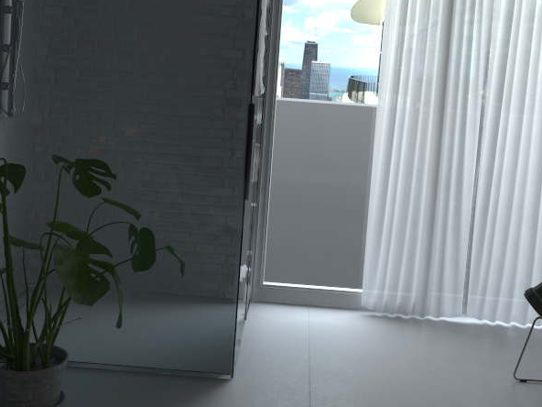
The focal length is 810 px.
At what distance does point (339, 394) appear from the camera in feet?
12.2

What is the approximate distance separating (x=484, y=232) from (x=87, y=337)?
234 centimetres

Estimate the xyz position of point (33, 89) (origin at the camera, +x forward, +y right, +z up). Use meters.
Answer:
(3.61, -1.07, 0.51)

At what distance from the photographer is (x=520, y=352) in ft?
14.5

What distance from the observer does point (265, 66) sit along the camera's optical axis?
4.62 metres

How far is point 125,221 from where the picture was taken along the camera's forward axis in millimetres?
3703

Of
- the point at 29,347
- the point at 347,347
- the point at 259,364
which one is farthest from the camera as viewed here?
the point at 347,347

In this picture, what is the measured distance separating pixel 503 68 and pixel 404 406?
204cm

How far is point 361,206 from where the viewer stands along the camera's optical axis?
16.1ft

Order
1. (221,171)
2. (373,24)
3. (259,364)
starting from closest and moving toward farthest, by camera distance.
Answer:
(221,171) → (259,364) → (373,24)

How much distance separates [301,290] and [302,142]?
2.94 feet

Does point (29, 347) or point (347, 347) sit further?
point (347, 347)

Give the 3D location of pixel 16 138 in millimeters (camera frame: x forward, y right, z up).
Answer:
(3659, -1149, 293)

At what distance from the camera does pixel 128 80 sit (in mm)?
3589

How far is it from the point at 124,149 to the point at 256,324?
1426 millimetres

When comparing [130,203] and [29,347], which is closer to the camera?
[29,347]

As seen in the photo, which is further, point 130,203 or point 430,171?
point 430,171

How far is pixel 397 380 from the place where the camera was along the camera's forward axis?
393 cm

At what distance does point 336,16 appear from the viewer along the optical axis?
4.72 metres

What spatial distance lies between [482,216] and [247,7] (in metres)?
2.06

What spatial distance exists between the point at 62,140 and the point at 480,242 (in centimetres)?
250

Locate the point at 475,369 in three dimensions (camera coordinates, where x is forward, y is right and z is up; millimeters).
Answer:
(4134, 1028, -831)

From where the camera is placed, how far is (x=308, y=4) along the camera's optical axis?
471 centimetres
